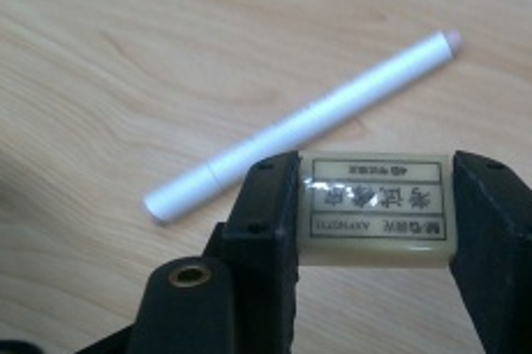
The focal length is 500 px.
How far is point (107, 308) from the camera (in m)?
0.17
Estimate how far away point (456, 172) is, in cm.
9.7
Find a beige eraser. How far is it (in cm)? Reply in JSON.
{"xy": [375, 220], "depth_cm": 9.3}
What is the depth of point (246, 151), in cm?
19.0
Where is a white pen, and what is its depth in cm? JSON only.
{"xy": [188, 190], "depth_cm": 18.4}
